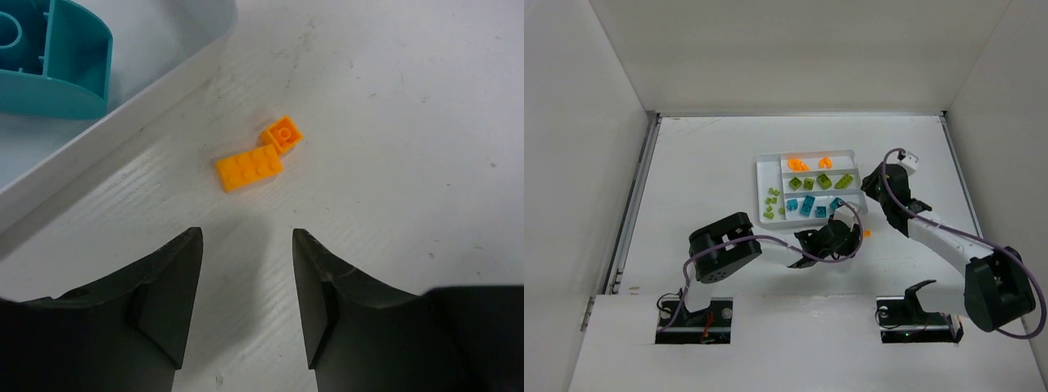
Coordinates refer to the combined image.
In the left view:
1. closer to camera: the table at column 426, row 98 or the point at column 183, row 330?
point at column 183, row 330
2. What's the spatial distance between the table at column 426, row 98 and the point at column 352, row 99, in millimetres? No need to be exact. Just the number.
60
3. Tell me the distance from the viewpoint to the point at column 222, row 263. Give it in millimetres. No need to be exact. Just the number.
163
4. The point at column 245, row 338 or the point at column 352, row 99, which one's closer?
point at column 245, row 338
